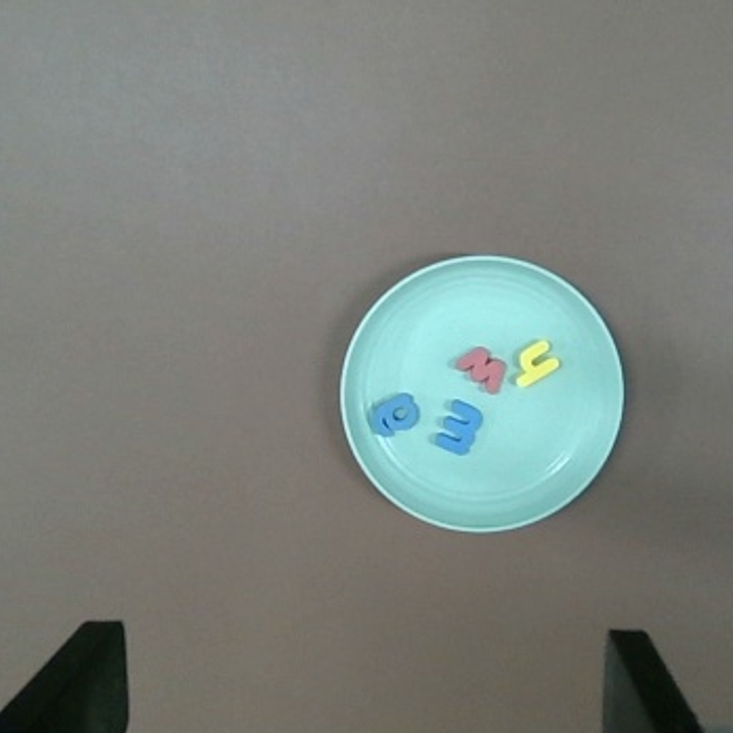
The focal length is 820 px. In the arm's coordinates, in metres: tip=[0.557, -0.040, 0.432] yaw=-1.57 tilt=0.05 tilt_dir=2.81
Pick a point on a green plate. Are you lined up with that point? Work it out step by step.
Green plate: at (482, 477)
Spot straight below the gripper: (414, 367)
Error right in the image ≈ 0.049 m
Error up in the image ≈ -0.084 m
Image right, in the arm's axes = (cos(yaw), sin(yaw)) = (cos(-1.57), sin(-1.57)) = (0.001, -1.000)
Image up, in the arm's axes = (-sin(yaw), cos(yaw)) = (1.000, 0.001)
Move = error right × image right + error up × image up = 0.049 × (0.001, -1.000) + (-0.084) × (1.000, 0.001) = (-0.084, -0.049) m
New position = tip + move = (0.557, -0.040) + (-0.084, -0.049) = (0.473, -0.089) m
Distance to move = √((-0.084)² + (-0.049)²) = 0.097 m
Lined up (within 0.02 m)? 0.097 ≥ 0.02, so no
